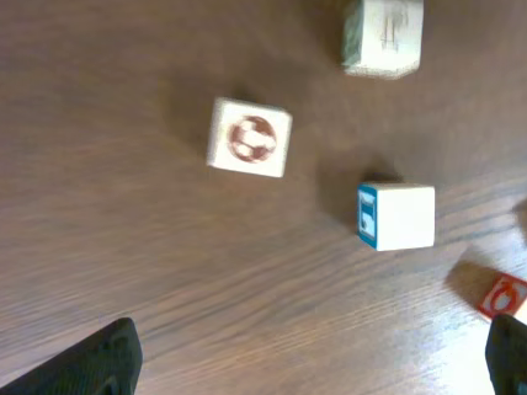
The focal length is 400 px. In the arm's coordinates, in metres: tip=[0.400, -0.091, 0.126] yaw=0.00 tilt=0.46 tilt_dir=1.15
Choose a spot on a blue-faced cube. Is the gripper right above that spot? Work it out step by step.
Blue-faced cube: at (395, 217)
Spot straight below the gripper: (268, 251)
Offset right in the image ~ 0.061 m
Offset up in the image ~ 0.021 m
Image right, in the arm's axes = (cos(yaw), sin(yaw)) = (cos(0.00), sin(0.00)) = (1.000, 0.000)
Image up, in the arm's axes = (-sin(yaw), cos(yaw)) = (0.000, 1.000)
Move = offset right * image right + offset up * image up = 0.061 * (1.000, 0.000) + 0.021 * (0.000, 1.000) = (0.061, 0.021) m
New position = tip + move = (0.400, -0.091) + (0.061, 0.021) = (0.461, -0.070) m
Distance to move = sqrt(0.061**2 + 0.021**2) = 0.065 m
Lined up (within 0.02 m)? 0.065 >= 0.02, so no
